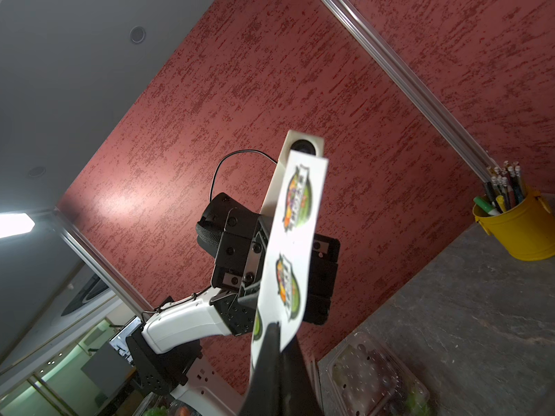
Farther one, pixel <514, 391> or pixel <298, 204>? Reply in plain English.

From the camera's viewpoint, the farther of pixel <514, 391> and pixel <298, 204> is pixel <514, 391>.

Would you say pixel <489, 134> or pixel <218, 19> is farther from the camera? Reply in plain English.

Depth comparison of pixel <489, 134> and pixel <218, 19>: the farther is pixel <218, 19>.

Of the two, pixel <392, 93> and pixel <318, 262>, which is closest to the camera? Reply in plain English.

Looking at pixel <392, 93> and pixel <318, 262>, the camera sits closer to pixel <318, 262>.

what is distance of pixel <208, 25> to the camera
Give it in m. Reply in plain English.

Pixel <208, 25> lies at roughly 0.671 metres from the camera.

